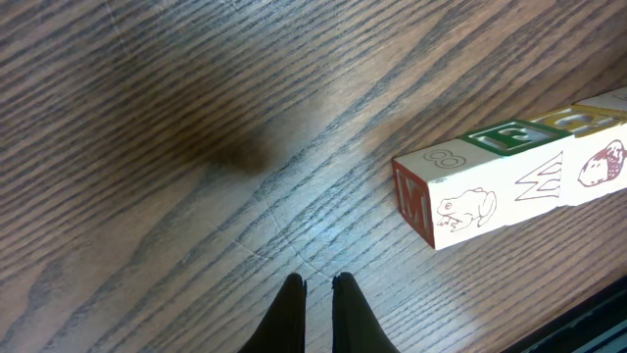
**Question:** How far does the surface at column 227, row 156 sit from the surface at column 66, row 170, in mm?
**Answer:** 55 mm

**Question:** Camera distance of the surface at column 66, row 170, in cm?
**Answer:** 11.0 cm

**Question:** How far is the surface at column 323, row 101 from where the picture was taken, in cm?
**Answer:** 12.0 cm

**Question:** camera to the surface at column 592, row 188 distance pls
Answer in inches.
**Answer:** 4.9 in

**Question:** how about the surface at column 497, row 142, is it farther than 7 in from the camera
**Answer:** no

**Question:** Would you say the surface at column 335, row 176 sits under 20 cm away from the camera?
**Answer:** yes

